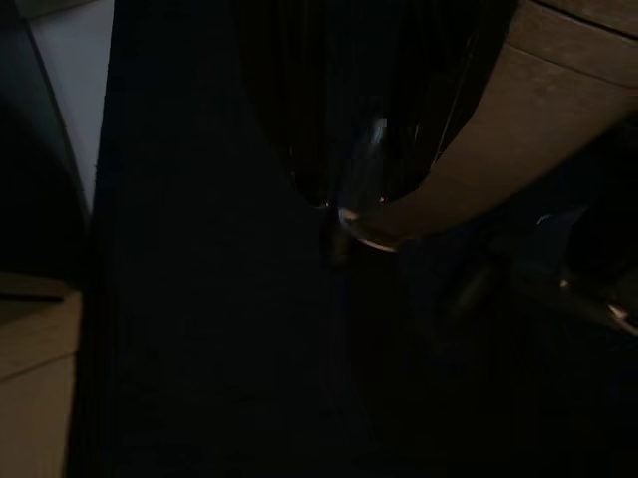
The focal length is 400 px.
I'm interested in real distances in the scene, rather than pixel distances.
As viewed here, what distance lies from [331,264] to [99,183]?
387 millimetres

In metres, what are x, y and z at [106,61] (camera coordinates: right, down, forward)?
(-0.359, -0.310, 0.659)

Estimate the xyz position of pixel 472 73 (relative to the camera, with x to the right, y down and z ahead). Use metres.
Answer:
(0.026, -0.030, 0.068)

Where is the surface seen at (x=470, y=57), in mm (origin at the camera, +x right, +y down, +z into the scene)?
(25, -31, 66)

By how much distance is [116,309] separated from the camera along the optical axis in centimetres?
58.5

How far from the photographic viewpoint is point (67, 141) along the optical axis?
2.087ft

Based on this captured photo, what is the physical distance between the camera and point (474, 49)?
0.214ft

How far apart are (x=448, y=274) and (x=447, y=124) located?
23.41 inches

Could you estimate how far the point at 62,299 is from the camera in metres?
0.58

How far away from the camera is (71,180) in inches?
24.40

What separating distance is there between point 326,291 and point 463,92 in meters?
0.56

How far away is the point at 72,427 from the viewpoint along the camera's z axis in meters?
0.56

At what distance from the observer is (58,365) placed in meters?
0.57

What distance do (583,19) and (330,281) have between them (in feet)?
1.78

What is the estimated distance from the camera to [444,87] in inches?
2.81

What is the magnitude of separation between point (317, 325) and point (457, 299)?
0.745ft

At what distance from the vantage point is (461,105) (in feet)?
0.24
